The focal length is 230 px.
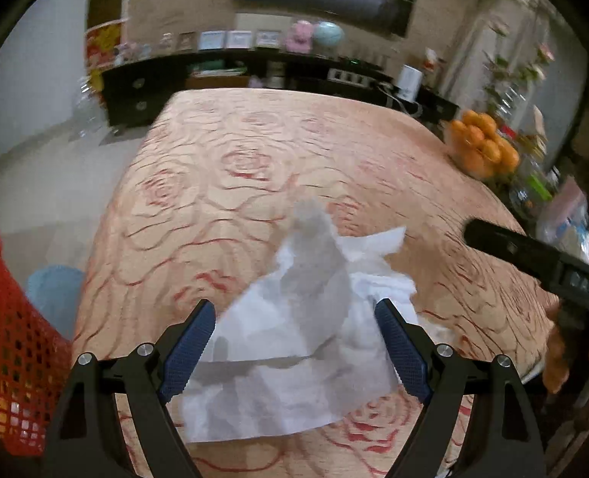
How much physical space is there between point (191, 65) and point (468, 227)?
1401 millimetres

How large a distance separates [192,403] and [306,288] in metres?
0.101

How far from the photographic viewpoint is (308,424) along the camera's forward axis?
10.0cm

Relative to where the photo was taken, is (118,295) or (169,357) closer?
(169,357)

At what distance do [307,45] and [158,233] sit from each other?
4.368 ft

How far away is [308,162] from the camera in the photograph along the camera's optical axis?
0.276 metres

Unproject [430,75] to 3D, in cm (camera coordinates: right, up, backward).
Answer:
(106.9, 129.3, -127.9)

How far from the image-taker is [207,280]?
0.506ft

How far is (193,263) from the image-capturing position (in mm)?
161

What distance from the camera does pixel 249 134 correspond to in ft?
1.006

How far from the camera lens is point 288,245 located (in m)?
0.180

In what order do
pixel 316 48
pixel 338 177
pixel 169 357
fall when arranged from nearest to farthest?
pixel 169 357
pixel 338 177
pixel 316 48

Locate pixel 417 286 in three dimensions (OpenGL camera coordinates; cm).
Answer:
(10.7, -4.1, -18.2)

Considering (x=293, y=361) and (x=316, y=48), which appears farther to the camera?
(x=316, y=48)

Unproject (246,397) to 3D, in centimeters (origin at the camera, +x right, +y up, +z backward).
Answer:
(-2.6, -8.7, -10.6)

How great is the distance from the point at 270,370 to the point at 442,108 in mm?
1873

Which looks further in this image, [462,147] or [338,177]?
[462,147]

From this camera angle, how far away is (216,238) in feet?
0.587

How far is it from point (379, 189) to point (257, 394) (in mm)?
250

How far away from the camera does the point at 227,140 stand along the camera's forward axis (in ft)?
0.938

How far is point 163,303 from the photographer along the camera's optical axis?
0.136m

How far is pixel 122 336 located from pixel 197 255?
0.273 ft

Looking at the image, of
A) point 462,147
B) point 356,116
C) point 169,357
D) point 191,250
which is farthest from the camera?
point 356,116
